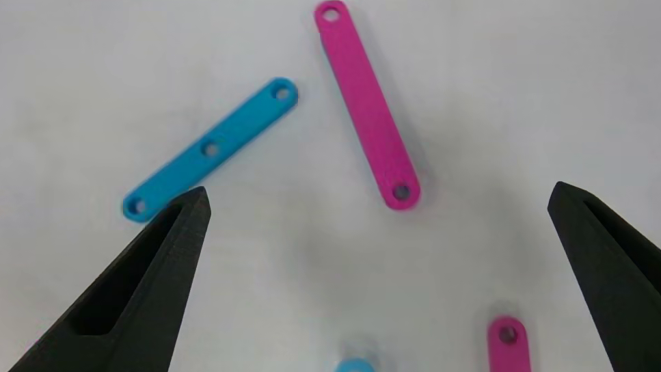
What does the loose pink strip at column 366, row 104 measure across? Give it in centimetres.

2.1 centimetres

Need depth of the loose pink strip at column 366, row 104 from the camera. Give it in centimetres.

23.7 centimetres

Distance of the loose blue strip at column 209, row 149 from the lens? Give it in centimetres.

25.0 centimetres

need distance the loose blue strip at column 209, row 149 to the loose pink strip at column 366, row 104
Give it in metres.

0.091 metres

